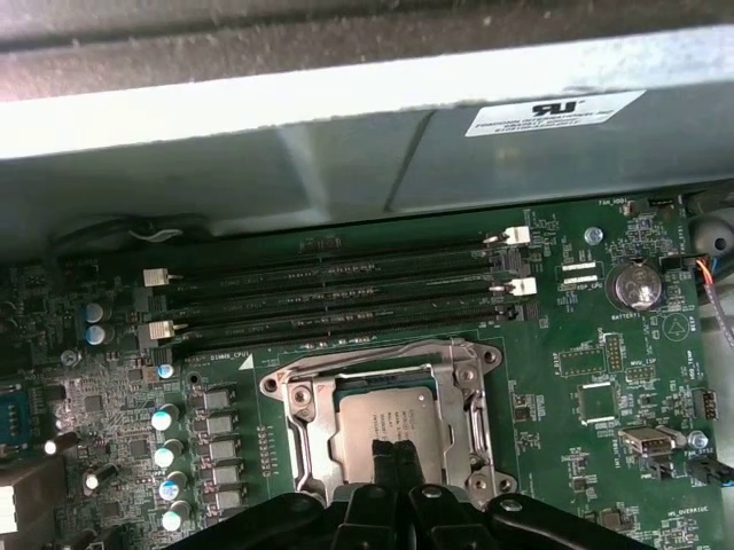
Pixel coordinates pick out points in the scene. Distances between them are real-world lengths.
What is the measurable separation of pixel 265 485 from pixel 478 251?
134 mm

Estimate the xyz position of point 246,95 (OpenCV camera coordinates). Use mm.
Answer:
(-12, -19, 45)

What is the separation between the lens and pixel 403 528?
0.10m

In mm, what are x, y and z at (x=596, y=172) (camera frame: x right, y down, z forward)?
(78, -37, 153)

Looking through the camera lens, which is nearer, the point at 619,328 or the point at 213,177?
the point at 213,177

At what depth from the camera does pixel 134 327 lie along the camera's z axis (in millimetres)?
190

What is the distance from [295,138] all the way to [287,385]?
119 millimetres

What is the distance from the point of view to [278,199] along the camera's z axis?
0.15m

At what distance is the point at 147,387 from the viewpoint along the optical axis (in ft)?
0.62

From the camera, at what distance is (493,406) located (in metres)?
0.20

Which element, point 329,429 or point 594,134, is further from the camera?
point 329,429

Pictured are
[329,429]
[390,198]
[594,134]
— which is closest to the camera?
[594,134]

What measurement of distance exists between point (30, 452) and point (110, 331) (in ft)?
0.20

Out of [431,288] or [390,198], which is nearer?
[390,198]

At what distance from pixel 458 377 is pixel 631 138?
111mm

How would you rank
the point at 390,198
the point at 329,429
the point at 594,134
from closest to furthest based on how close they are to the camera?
1. the point at 594,134
2. the point at 390,198
3. the point at 329,429

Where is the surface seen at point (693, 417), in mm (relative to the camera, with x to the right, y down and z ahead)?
(144, 61, 198)

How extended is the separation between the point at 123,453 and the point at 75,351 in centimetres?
4.8

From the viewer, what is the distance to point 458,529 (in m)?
0.09

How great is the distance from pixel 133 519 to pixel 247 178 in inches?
6.20

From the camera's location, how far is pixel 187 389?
0.624ft

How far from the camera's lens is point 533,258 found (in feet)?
0.65

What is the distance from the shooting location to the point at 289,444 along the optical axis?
18.6cm
